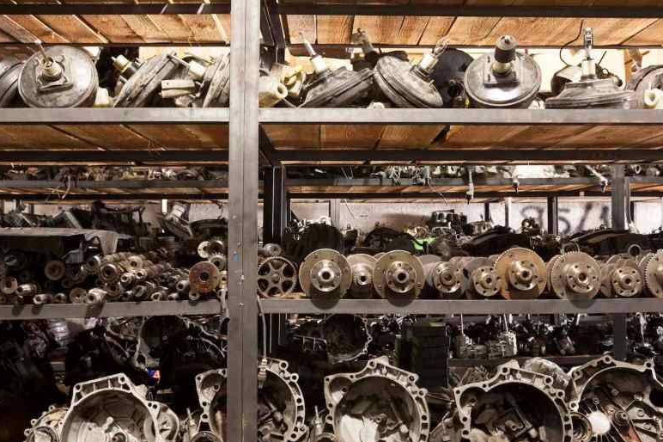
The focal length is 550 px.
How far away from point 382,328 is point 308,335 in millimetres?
1356

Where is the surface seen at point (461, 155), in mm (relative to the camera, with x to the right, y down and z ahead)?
(823, -416, 3464)

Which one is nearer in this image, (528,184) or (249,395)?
(249,395)

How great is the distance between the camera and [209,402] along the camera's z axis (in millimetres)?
2507

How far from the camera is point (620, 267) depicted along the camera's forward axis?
256 cm

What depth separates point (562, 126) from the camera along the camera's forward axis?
103 inches

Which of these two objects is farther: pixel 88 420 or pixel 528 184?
pixel 528 184

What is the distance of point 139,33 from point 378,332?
3320mm

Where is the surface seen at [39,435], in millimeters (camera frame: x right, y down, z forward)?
(-1315, 963, 2462)

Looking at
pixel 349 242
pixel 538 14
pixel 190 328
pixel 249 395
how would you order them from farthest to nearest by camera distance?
pixel 349 242, pixel 190 328, pixel 538 14, pixel 249 395

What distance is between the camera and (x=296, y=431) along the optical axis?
98.1 inches

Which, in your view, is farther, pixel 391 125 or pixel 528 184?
pixel 528 184

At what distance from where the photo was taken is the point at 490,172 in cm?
511

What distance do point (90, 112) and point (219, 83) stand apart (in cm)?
56

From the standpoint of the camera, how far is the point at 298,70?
2.49 meters

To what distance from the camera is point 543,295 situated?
2660 millimetres

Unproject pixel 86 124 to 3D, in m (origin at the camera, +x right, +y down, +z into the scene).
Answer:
(-1.08, -0.42, 2.40)

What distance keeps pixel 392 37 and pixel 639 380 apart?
236 cm

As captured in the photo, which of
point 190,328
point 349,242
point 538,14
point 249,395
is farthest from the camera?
point 349,242

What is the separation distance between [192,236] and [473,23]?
8.24 feet

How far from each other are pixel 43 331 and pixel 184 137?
2095 mm

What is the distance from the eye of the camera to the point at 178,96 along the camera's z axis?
2436 millimetres

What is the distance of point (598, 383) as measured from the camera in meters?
2.77
